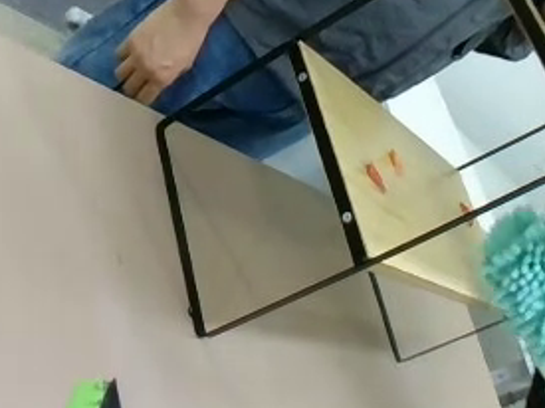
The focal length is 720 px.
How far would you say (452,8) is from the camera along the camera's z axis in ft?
2.41

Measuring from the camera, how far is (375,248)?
1.689 feet

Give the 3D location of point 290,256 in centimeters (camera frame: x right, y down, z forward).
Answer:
(1.9, 5.7, 77.1)

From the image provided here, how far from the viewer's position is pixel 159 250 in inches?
22.86

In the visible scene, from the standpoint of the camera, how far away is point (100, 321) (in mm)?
483

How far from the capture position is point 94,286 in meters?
0.49

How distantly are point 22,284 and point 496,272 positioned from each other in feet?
1.52

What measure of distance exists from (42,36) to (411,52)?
121.3 centimetres

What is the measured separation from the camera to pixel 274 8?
745mm

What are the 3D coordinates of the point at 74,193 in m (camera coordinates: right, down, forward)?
(-0.148, -0.008, 0.522)

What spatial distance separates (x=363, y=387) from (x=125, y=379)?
371 mm

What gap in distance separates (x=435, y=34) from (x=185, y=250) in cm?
37.1

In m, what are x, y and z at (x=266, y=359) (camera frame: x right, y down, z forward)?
(-0.005, 0.141, 0.639)

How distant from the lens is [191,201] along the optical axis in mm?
652

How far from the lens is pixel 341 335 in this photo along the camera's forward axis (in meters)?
0.79

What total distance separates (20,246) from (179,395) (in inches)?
6.48

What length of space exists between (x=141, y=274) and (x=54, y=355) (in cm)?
12.5

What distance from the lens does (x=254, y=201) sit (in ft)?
2.48
